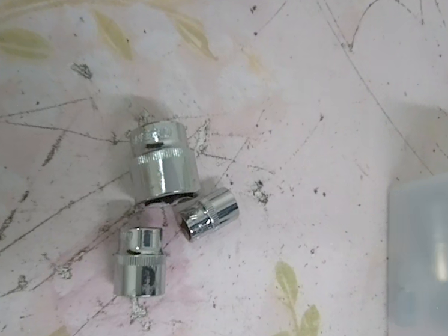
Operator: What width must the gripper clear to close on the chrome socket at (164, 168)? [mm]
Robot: 29 mm
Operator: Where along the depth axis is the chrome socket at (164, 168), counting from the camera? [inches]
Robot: 7.1 in
